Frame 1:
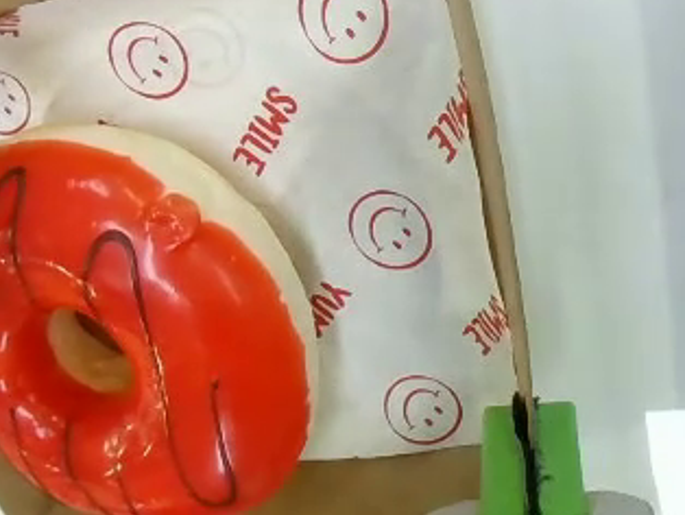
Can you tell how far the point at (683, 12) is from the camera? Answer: 0.128 m
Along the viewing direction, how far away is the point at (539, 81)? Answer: 0.141 m
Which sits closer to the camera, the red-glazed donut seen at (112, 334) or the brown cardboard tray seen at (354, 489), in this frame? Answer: the red-glazed donut
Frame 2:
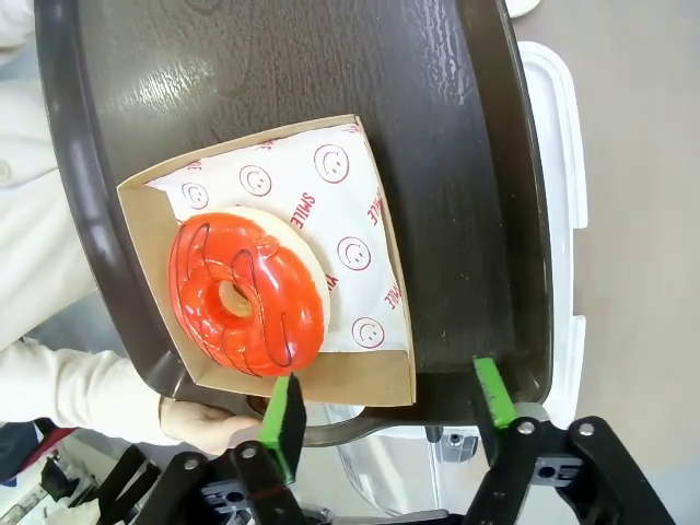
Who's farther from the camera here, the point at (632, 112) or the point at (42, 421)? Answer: the point at (42, 421)
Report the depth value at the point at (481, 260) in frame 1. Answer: 0.159 m
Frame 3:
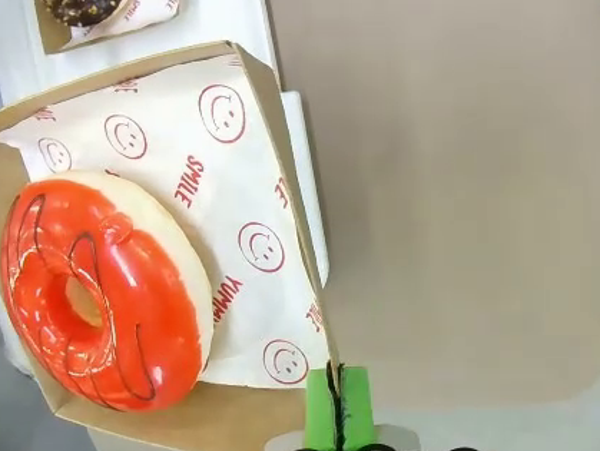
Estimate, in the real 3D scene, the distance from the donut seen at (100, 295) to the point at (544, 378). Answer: 0.418 m
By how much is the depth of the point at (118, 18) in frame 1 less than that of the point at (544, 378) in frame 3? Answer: 0.275 m
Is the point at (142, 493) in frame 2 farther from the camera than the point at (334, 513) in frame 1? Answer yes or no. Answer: yes
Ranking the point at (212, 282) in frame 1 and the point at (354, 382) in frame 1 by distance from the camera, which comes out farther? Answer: the point at (354, 382) in frame 1
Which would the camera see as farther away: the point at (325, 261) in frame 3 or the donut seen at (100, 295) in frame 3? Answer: the point at (325, 261) in frame 3
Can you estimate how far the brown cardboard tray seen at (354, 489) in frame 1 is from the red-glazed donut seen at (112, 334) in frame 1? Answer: 0.070 m
